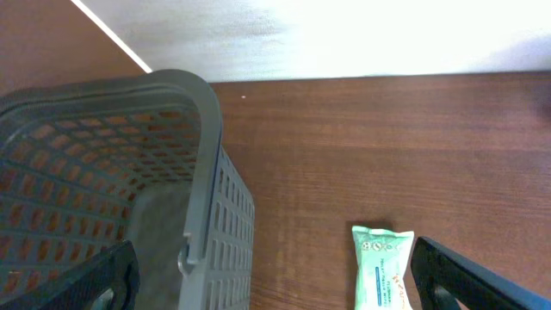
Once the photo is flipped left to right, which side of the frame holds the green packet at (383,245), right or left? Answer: Left.
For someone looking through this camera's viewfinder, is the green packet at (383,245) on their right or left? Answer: Right.
